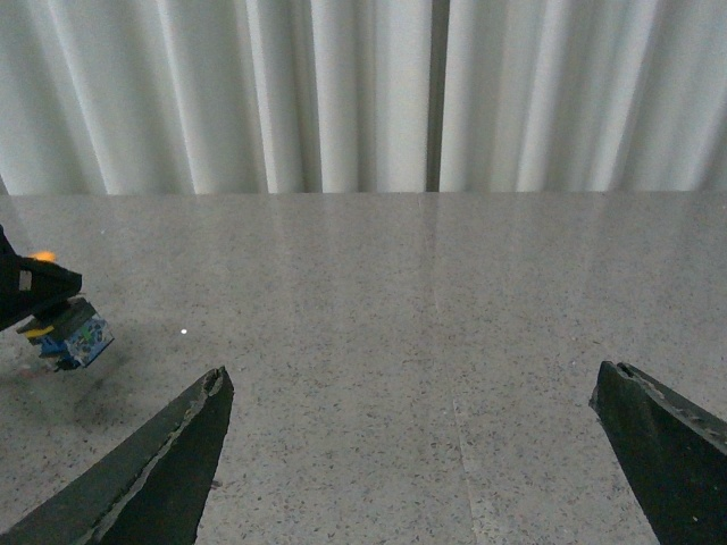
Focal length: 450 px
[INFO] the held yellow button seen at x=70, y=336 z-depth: 30.7 cm
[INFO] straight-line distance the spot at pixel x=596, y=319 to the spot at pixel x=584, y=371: 7.7 cm
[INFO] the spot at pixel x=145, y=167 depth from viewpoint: 70.8 cm
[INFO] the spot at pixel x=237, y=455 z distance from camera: 27.7 cm
